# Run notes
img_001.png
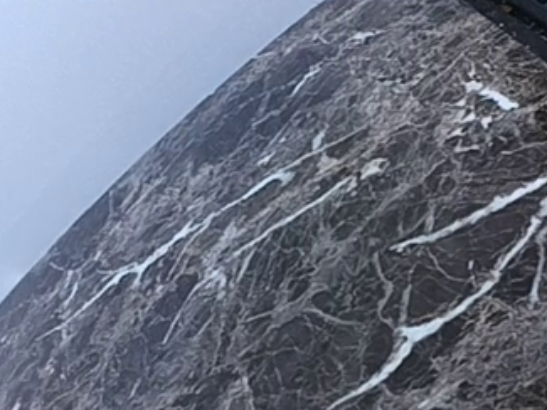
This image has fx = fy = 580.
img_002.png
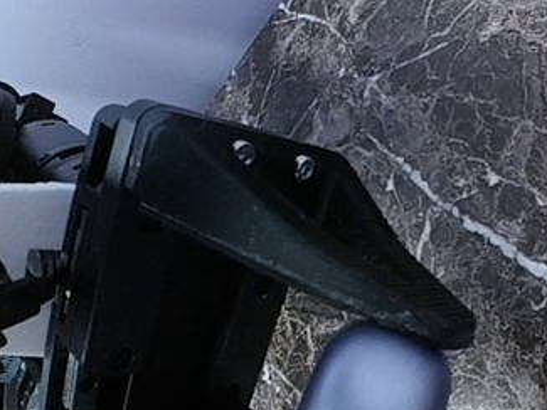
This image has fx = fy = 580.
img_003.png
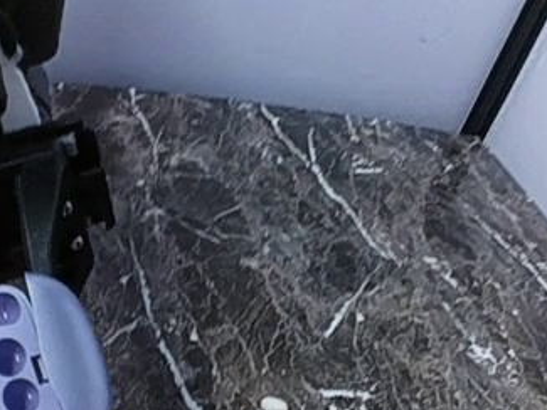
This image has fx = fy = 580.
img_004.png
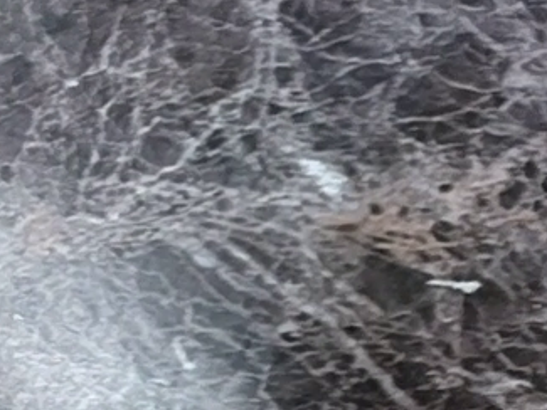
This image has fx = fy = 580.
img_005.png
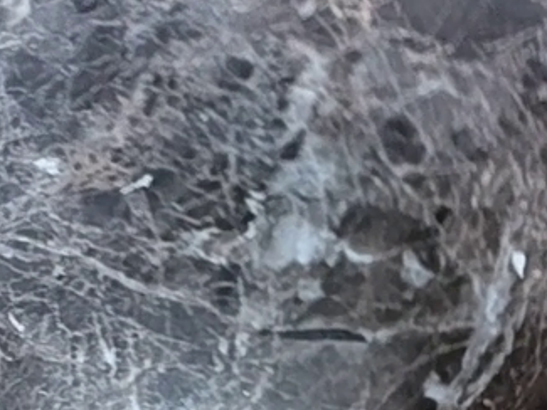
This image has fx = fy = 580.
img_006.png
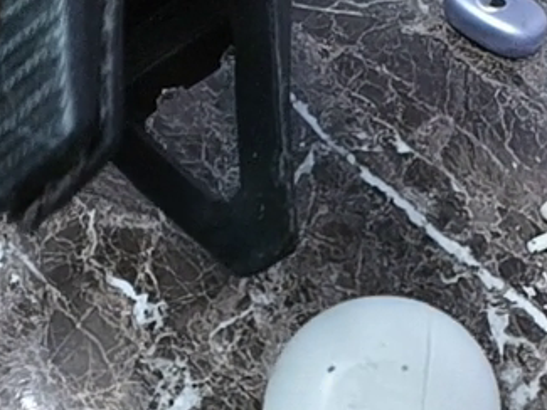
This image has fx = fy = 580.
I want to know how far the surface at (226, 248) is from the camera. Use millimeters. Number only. 117
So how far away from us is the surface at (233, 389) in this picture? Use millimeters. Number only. 196
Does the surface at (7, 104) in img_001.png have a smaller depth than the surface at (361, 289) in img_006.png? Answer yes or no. No
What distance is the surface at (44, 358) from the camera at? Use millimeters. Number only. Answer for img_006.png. 204
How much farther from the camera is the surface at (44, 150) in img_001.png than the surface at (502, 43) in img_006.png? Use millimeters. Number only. 237
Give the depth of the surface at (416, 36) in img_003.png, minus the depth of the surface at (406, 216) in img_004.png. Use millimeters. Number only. 678
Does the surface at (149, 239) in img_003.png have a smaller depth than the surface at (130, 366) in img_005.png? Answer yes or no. No
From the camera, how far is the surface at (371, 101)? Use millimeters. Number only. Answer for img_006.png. 280
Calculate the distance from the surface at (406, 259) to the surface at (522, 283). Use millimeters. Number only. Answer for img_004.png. 21
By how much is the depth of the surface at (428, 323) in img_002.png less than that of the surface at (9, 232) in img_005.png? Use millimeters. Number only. 42
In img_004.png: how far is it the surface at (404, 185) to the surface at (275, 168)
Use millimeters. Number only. 22
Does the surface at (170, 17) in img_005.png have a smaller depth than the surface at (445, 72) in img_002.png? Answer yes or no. Yes
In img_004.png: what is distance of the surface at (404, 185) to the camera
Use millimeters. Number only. 97
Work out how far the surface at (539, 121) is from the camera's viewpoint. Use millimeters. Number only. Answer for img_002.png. 252
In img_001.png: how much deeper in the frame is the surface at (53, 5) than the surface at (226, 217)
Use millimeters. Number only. 88
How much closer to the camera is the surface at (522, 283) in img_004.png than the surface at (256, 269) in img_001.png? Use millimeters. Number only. 222
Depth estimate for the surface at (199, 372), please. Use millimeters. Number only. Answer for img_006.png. 200
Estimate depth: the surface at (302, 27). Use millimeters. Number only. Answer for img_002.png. 496
